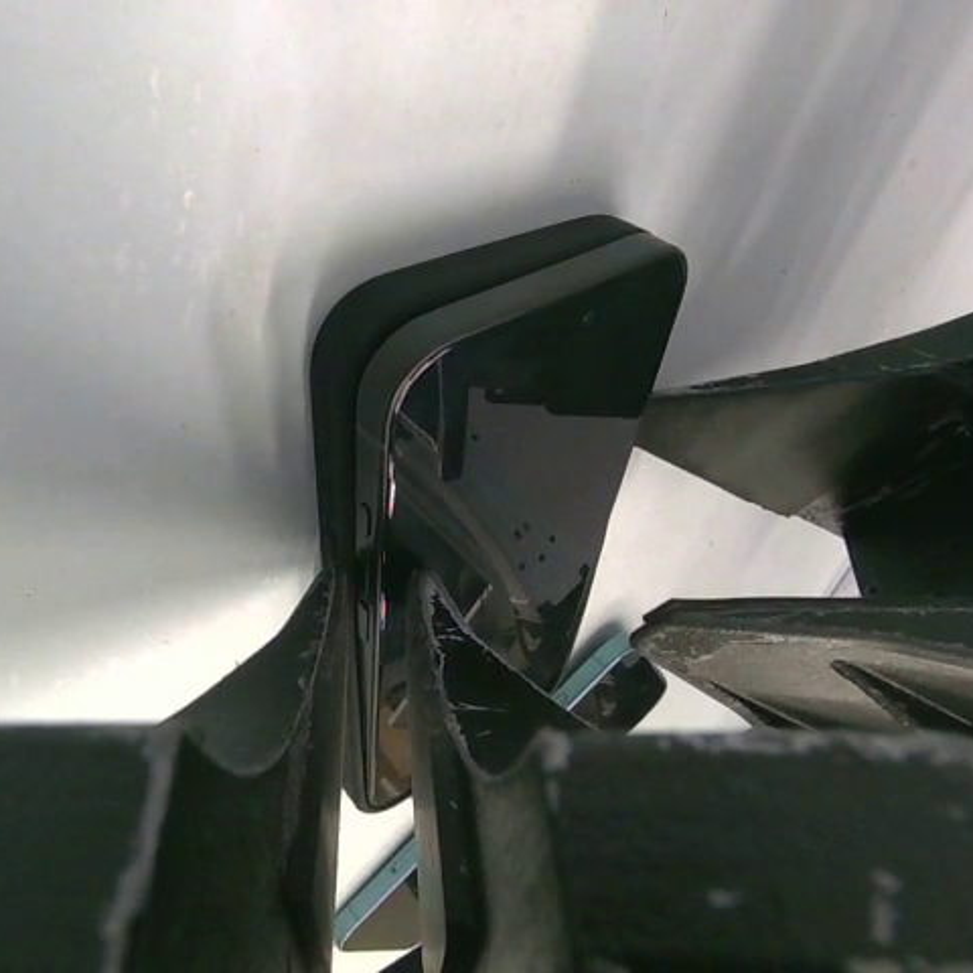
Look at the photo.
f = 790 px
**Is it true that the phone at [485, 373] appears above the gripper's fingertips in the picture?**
Yes.

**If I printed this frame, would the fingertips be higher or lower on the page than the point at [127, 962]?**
Higher.

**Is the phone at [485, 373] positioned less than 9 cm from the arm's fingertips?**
Yes.

